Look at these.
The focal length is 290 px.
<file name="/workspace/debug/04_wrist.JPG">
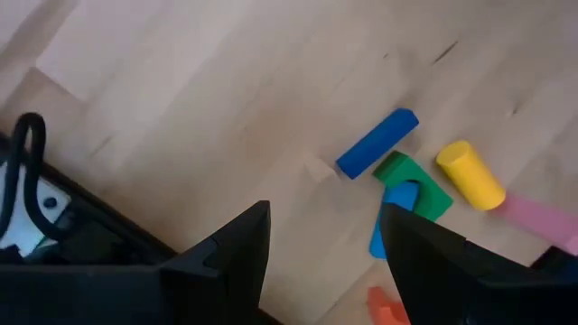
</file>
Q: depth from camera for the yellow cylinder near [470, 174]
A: Roughly 9.6 inches.
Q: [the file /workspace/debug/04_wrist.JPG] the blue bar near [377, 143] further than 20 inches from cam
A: no
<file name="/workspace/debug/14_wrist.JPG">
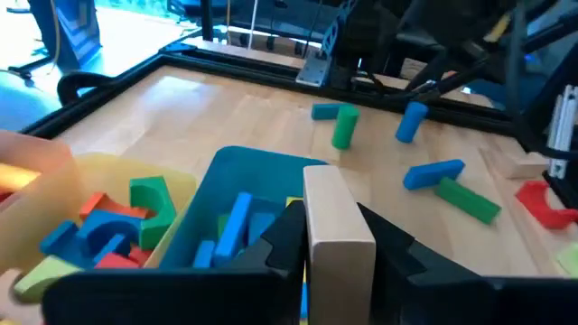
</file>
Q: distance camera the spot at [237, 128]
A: Estimated at 18.1 inches.
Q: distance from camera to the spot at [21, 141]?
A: That's 11.4 inches.
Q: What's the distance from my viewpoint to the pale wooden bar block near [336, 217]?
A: Somewhere near 3.2 inches.
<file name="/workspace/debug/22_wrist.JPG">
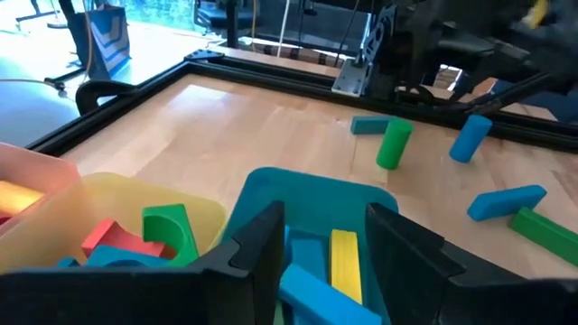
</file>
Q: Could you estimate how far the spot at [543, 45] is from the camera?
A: That's 9.8 inches.
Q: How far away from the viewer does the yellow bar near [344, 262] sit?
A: Its depth is about 9.8 inches.
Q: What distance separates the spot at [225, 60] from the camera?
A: Around 23.3 inches.
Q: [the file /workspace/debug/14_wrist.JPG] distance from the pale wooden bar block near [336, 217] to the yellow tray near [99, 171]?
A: 11.4 inches
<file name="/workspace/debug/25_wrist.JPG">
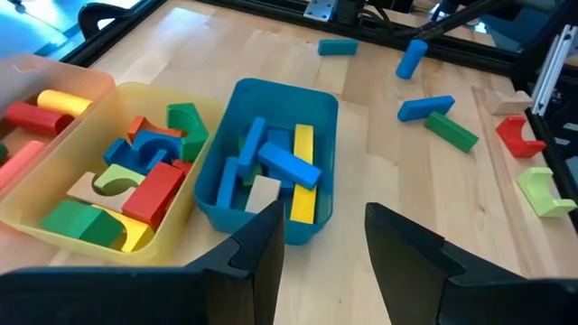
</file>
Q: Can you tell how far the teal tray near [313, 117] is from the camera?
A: Approximately 15.3 inches.
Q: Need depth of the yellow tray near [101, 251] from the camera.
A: Estimated at 8.7 inches.
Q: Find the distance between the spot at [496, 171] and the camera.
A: I'd estimate 16.3 inches.
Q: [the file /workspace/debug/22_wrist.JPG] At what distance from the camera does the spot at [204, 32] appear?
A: Roughly 114.7 inches.
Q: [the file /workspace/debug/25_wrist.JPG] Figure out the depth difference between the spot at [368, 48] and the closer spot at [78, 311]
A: Estimated 21.1 inches.
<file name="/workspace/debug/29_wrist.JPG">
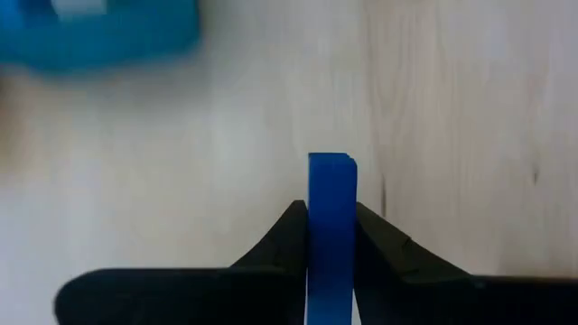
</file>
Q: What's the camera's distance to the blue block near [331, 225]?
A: Approximately 3.2 inches.
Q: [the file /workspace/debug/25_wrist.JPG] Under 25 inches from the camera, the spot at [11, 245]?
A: yes
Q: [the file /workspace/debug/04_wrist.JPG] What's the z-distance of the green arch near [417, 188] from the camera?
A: The camera is 9.7 inches from the green arch near [417, 188].
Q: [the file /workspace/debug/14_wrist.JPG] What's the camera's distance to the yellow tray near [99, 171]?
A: It's 11.3 inches away.
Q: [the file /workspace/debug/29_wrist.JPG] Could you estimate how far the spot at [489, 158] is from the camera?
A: The camera is 6.6 inches from the spot at [489, 158].
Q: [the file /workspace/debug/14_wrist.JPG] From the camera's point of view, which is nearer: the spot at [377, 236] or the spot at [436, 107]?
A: That's the spot at [377, 236].
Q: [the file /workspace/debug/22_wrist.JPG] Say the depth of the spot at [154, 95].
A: The depth is 18.9 inches.
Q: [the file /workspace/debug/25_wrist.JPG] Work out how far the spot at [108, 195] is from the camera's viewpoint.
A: That's 11.4 inches.
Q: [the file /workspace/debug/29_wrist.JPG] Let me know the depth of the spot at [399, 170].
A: 6.6 inches.
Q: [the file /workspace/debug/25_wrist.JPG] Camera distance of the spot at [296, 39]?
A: 22.0 inches, roughly.
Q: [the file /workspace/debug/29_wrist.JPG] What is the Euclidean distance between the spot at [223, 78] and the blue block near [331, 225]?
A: Around 5.1 inches, point to point.
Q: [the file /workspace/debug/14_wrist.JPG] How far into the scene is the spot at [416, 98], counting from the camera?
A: That's 21.1 inches.
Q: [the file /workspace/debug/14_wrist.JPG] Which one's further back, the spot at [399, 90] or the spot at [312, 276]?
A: The spot at [399, 90] lies farther out.
